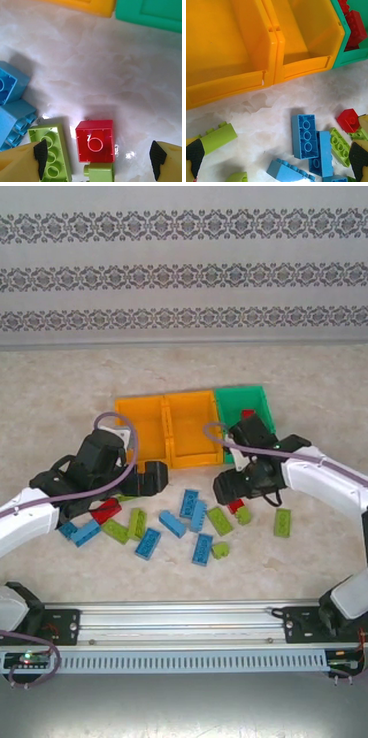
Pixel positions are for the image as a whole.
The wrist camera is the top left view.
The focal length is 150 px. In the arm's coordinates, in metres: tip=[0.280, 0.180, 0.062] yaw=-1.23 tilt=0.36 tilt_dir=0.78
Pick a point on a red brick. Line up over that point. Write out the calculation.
Red brick: at (94, 141)
Where the gripper would land: (104, 128)
Offset right in the image ≈ -0.008 m
Offset up in the image ≈ -0.012 m
Image right, in the arm's axes = (cos(yaw), sin(yaw)) = (cos(-1.23), sin(-1.23)) = (0.334, -0.942)
Image up, in the arm's axes = (-sin(yaw), cos(yaw)) = (0.942, 0.334)
Move = offset right · image right + offset up · image up = -0.008 · (0.334, -0.942) + (-0.012) · (0.942, 0.334) = (-0.014, 0.004) m
New position = tip + move = (0.280, 0.180) + (-0.014, 0.004) = (0.266, 0.184) m
Length of the move = √((-0.014)² + 0.004²) = 0.015 m
Lined up before moving (within 0.02 m)? 0.015 < 0.02, so yes
